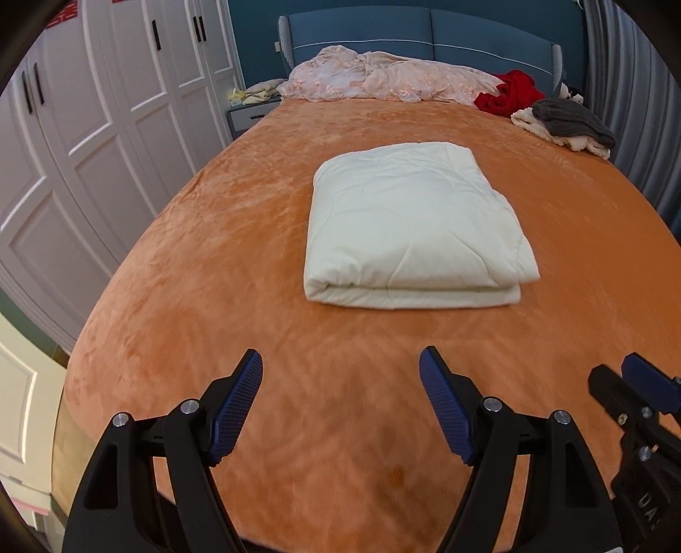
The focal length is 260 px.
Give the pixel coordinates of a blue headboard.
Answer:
[425, 38]

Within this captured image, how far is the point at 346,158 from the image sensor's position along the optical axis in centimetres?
40.5

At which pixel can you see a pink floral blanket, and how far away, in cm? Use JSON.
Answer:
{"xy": [383, 81], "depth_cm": 98.1}

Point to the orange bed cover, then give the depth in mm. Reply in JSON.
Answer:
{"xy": [212, 264], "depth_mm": 375}

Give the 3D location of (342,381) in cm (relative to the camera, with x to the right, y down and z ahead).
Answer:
(0.0, 9.4, 25.1)

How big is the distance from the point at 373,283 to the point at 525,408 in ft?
0.70

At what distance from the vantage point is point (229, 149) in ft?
2.37

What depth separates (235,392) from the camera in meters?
0.08

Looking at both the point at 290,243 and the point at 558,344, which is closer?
the point at 558,344

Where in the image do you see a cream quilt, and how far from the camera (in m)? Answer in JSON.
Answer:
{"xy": [408, 229], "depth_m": 0.248}

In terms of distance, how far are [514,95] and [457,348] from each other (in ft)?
4.50

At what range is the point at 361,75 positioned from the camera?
1.00 m

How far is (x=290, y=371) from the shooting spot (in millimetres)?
262

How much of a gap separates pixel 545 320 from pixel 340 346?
263mm

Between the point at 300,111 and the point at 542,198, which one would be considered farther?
the point at 300,111

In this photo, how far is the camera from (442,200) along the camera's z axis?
0.26m

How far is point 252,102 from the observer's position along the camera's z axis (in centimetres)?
139.1

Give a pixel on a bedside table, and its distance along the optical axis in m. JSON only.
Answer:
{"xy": [251, 114], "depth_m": 1.443}

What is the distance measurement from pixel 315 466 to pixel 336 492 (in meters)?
0.03

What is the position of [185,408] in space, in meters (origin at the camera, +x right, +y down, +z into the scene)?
(-0.051, 0.040, 0.069)

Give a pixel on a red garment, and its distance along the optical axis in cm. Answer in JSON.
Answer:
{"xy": [510, 93], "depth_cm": 83.9}

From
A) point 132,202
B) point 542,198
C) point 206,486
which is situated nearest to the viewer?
point 206,486

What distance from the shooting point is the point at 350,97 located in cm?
104.8
